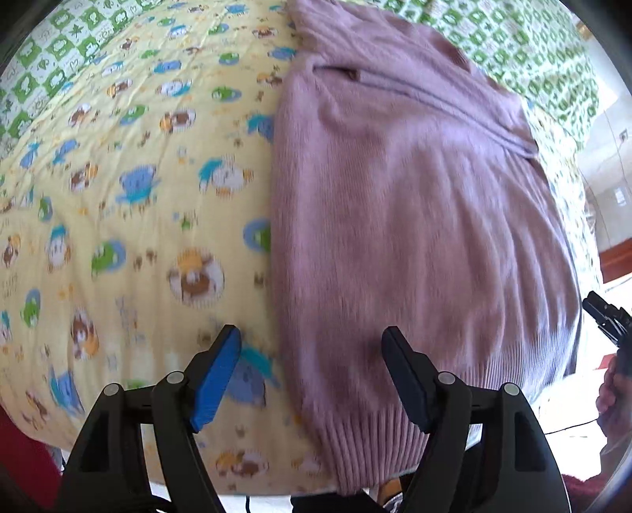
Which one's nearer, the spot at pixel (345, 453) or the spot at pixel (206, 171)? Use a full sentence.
Of the spot at pixel (345, 453) and the spot at pixel (206, 171), the shallower in depth is the spot at pixel (345, 453).
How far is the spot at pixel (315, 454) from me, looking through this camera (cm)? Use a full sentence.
From the look of it, the spot at pixel (315, 454) is 11.5 cm from the camera.
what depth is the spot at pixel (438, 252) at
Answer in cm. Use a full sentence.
The distance from the camera to the spot at pixel (438, 252) is 16.5 cm.
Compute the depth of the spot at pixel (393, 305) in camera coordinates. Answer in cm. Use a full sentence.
From the look of it, the spot at pixel (393, 305) is 14.6 cm from the camera.
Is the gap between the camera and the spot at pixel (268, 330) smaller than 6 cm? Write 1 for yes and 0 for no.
0
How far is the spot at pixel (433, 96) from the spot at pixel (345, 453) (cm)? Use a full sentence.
The Euclidean distance from the spot at pixel (433, 96) to the spot at pixel (345, 453) measures 37.4 cm.
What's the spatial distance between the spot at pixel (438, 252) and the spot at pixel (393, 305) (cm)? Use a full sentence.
The straight-line distance between the spot at pixel (438, 252) and the spot at pixel (393, 305) is 5.9 cm.
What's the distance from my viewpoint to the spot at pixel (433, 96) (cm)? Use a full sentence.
The camera sees the spot at pixel (433, 96) at a depth of 22.9 cm.
